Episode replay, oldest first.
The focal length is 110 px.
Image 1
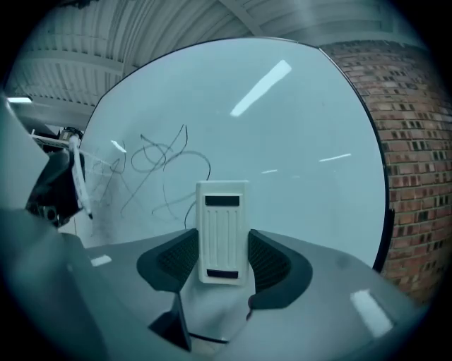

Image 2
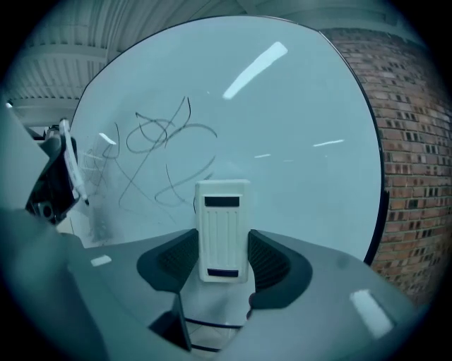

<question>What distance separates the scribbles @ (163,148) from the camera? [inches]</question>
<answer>5</answer>
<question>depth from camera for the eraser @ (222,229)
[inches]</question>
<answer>3</answer>
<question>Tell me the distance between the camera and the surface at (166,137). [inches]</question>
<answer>5</answer>
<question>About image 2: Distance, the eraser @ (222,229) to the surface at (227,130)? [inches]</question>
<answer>4</answer>
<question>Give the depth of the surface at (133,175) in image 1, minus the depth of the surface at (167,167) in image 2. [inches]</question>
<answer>1</answer>
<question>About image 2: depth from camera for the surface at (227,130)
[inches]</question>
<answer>5</answer>
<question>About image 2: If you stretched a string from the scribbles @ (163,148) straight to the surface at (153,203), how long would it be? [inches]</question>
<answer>3</answer>
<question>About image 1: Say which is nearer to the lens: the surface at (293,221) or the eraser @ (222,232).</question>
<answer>eraser @ (222,232)</answer>
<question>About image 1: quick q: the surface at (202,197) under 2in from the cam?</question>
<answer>no</answer>
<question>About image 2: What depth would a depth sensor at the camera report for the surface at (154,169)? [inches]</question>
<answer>5</answer>
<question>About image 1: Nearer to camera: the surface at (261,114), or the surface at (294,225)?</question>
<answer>surface at (294,225)</answer>
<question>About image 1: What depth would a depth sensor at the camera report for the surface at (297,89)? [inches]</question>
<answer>5</answer>
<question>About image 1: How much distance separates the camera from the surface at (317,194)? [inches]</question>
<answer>5</answer>
